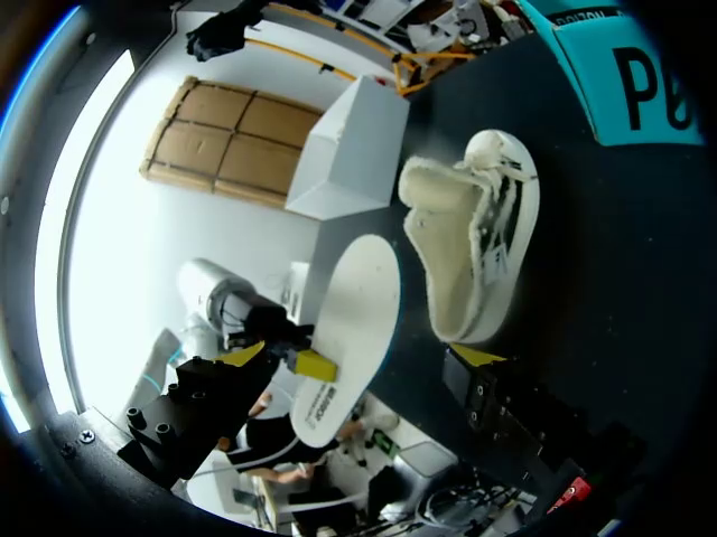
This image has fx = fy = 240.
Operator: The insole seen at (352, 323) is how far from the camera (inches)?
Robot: Approx. 8.0 inches
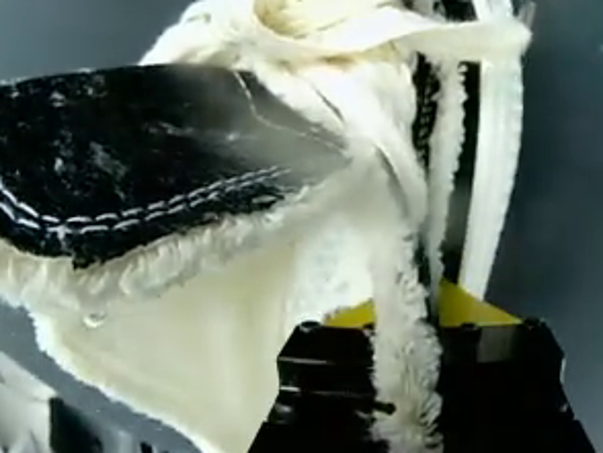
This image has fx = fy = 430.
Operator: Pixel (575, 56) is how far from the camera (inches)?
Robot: Approx. 7.7 inches
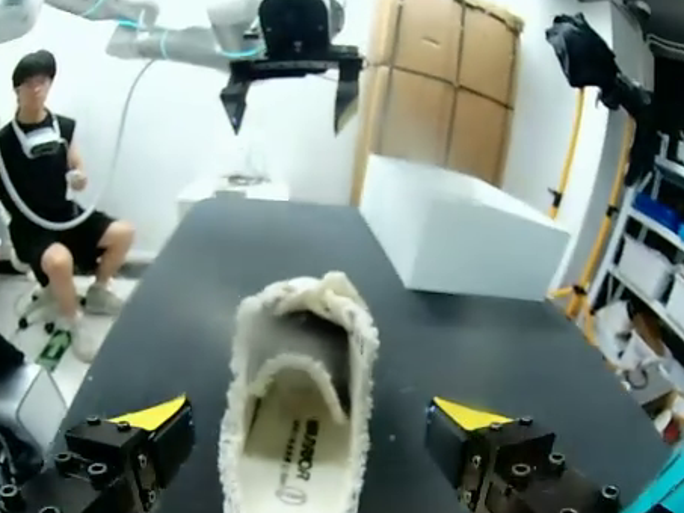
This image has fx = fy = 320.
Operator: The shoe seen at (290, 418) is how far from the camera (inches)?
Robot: Approx. 7.5 inches
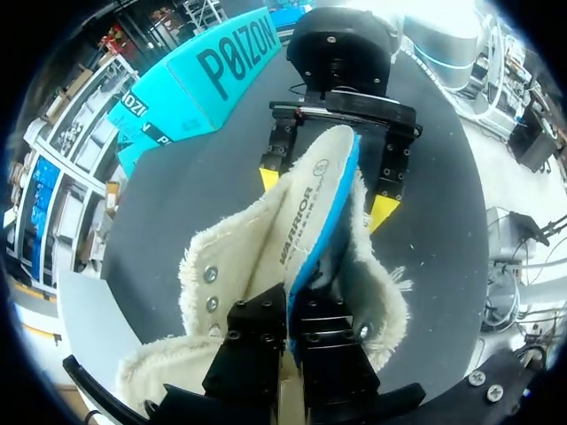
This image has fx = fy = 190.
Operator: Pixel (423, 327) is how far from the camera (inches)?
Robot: Approx. 4.5 inches
